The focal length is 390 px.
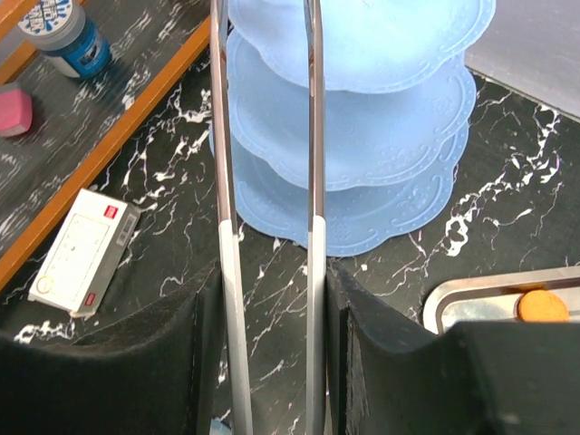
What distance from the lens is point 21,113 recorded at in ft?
1.392

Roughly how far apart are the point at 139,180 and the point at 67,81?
0.537 ft

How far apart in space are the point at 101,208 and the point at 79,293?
0.083 meters

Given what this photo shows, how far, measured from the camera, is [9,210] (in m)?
0.433

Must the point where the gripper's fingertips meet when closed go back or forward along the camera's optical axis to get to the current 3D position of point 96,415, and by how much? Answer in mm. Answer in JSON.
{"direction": "back", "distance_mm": 97}

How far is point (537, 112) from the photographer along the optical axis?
0.419 m

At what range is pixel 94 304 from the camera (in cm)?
38.6

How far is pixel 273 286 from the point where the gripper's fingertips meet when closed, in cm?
24.6

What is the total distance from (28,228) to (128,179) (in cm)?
10.9

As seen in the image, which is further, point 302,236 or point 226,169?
point 302,236

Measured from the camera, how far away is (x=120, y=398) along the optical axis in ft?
0.179

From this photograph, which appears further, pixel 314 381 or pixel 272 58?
pixel 272 58

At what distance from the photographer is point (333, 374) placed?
0.098 meters

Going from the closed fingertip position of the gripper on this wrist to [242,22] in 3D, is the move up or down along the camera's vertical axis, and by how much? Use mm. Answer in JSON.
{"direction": "up", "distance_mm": 131}

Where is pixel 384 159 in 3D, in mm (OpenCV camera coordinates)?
(73, -45, 303)

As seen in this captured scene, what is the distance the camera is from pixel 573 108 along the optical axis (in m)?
0.417

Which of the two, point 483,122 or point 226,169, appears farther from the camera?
point 483,122

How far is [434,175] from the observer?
0.395m

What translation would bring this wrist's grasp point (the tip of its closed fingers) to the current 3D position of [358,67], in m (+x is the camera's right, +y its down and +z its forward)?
(0.043, -0.101, 0.066)

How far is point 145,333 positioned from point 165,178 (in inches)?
14.70

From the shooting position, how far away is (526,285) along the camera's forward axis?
365mm

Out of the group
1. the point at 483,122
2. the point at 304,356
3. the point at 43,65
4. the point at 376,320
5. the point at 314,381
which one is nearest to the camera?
the point at 376,320

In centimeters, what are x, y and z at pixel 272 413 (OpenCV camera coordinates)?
(-1.6, 18.0, 35.8)

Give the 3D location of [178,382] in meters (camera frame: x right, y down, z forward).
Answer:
(-0.022, 0.033, 0.078)

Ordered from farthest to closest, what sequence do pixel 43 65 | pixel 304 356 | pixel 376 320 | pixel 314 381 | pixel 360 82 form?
pixel 43 65
pixel 304 356
pixel 360 82
pixel 314 381
pixel 376 320

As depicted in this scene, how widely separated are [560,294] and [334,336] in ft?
1.207

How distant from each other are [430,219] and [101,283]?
0.325 metres
